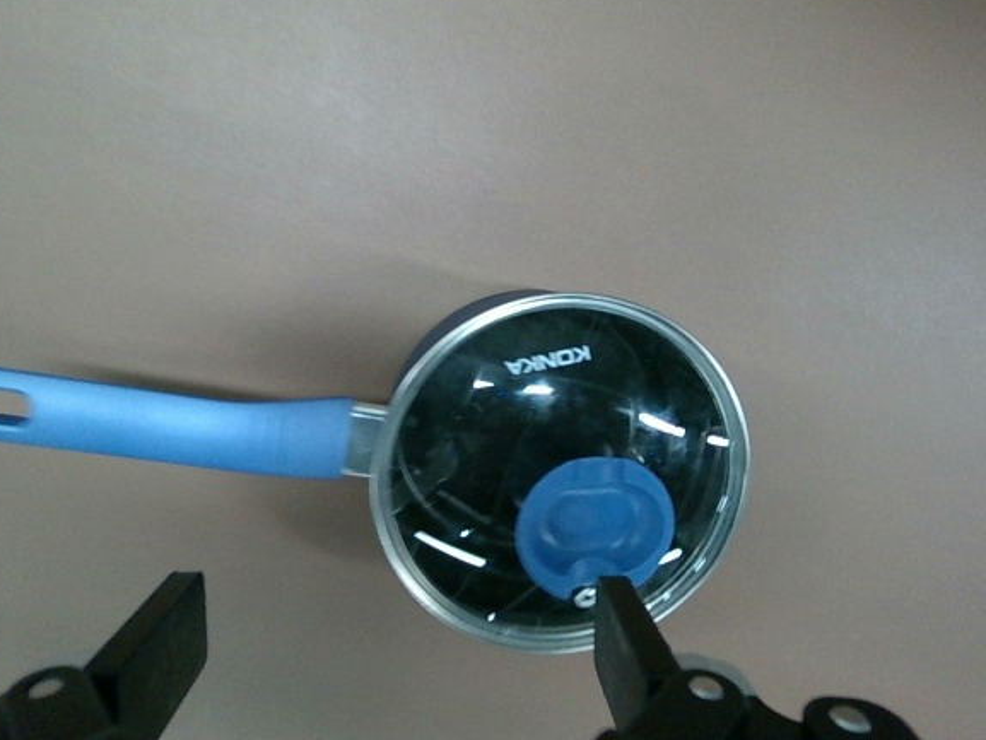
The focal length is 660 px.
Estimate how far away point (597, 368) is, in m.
0.28
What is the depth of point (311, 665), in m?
0.39
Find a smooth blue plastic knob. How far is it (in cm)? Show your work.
Location: (597, 518)
Opposite edges: (516, 540), (672, 508)
Size in the image = √((672 - 516)² + (540 - 508)²) = 159 px
Real size ≈ 6.0 cm
Depth = focal length × real size / size in the image = 660 × 6.0 / 159 = 24.9 cm
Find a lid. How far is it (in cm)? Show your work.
Location: (504, 482)
Opposite edges: (388, 417), (732, 527)
Size in the image = √((732 - 388)² + (527 - 417)²) = 361 px
Real size ≈ 16.3 cm
Depth = focal length × real size / size in the image = 660 × 16.3 / 361 = 29.8 cm
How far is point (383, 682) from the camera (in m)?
0.40
